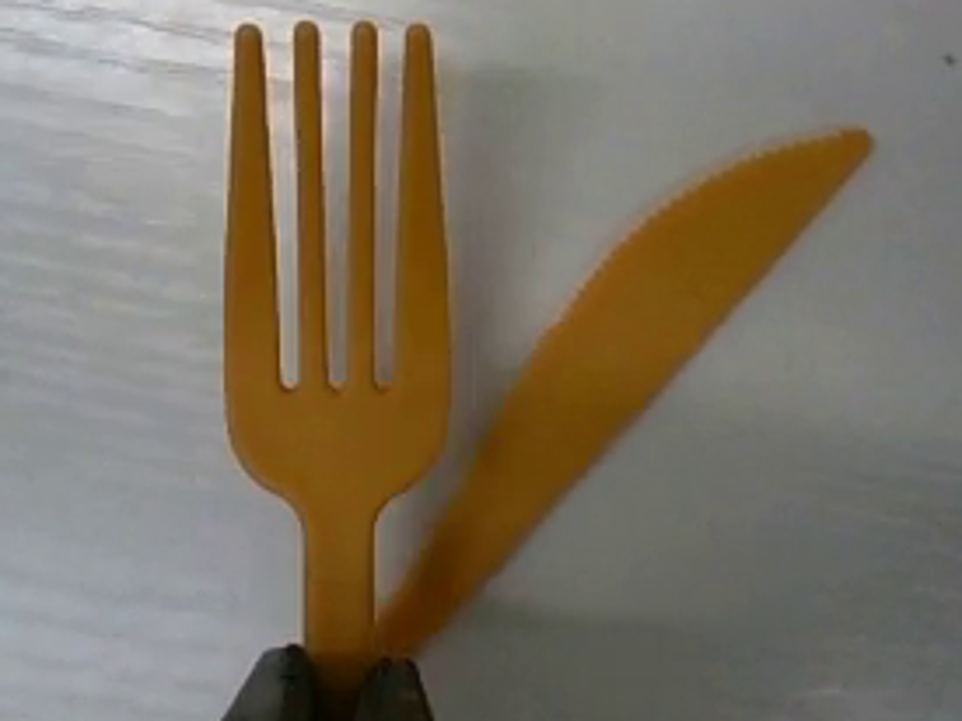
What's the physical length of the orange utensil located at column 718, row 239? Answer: 6.7 centimetres, roughly.
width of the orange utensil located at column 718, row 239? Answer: roughly 1.3 centimetres
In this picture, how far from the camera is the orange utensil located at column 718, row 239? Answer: Roughly 14.9 centimetres.
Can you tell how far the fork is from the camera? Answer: Somewhere near 13.8 centimetres.
